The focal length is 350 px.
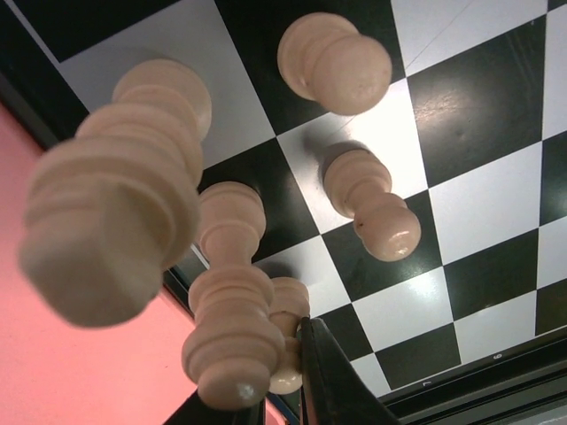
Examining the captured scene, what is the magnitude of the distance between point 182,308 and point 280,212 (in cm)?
4.5

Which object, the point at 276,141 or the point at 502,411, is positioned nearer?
the point at 276,141

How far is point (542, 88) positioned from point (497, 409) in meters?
0.21

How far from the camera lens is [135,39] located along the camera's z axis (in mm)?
65

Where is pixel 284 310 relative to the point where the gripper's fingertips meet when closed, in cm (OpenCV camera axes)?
(0.1, -0.8, -0.1)

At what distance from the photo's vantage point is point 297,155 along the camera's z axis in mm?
83

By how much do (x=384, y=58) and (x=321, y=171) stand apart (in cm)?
4.0

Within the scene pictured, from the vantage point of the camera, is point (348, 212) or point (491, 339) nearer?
point (348, 212)

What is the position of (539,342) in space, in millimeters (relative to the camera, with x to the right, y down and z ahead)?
(110, 54, 145)

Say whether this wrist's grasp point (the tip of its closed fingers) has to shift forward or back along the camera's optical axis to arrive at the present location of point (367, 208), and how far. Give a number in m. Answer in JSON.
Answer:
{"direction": "back", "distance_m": 0.025}

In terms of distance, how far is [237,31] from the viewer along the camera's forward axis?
67 mm

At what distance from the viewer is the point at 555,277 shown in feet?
0.40

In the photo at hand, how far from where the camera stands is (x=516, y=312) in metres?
0.13

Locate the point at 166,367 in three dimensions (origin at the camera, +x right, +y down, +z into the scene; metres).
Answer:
(-0.045, 0.061, 0.138)

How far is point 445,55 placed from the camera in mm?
75

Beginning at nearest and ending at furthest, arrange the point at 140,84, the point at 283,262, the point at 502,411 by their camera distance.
the point at 140,84
the point at 283,262
the point at 502,411

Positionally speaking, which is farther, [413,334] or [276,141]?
[413,334]

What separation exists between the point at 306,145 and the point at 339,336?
7.4 centimetres

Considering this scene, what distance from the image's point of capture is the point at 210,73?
0.231 feet

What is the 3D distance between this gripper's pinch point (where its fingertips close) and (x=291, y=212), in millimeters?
35

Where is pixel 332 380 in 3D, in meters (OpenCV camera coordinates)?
(0.009, 0.029, 0.060)

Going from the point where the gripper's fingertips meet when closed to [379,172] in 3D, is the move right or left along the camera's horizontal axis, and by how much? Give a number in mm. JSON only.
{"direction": "right", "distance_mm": 22}

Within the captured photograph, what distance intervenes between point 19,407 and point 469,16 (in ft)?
0.65

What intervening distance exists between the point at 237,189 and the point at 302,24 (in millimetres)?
37

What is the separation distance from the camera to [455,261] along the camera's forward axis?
111mm

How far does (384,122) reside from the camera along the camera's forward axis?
81mm

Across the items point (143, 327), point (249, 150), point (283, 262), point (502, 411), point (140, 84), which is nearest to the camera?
point (140, 84)
